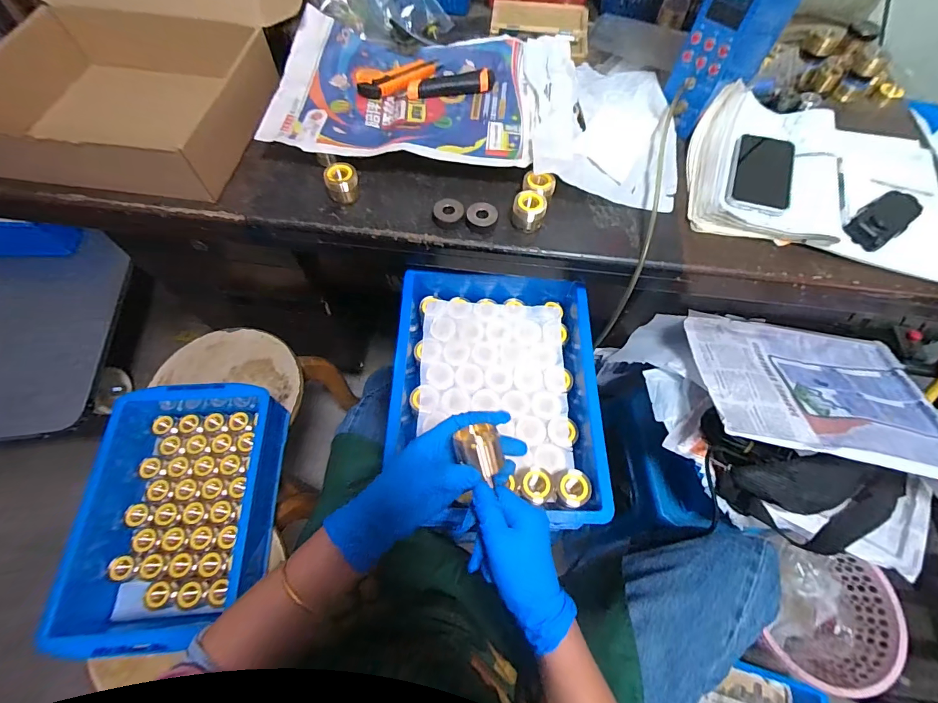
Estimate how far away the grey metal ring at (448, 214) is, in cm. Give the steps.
Edge pixels: (431, 212), (465, 212)
Actual size parallel to the image plane ≈ 4.4 cm
Apparent size = 465 − 431 = 34 px
Focal length ≈ 410 px
Depth = focal length × actual size ÷ apparent size = 410 × 4.4 ÷ 34 = 53.1 cm
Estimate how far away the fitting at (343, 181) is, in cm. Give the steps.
Edge pixels: (342, 161), (342, 205)
Actual size parallel to the image plane ≈ 5.8 cm
Apparent size = 205 − 161 = 44 px
Depth = focal length × actual size ÷ apparent size = 410 × 5.8 ÷ 44 = 54.0 cm
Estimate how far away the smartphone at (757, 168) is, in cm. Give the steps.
Edge pixels: (767, 137), (757, 206)
Actual size parallel to the image plane ≈ 9.6 cm
Apparent size = √((767 − 757)² + (206 − 137)²) = 70 px
Depth = focal length × actual size ÷ apparent size = 410 × 9.6 ÷ 70 = 56.2 cm
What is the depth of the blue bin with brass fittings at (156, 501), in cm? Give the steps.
Edge pixels: (221, 384), (132, 656)
Actual size parallel to the image plane ≈ 44.4 cm
Apparent size = √((221 − 132)² + (656 − 384)²) = 286 px
Depth = focal length × actual size ÷ apparent size = 410 × 44.4 ÷ 286 = 63.7 cm
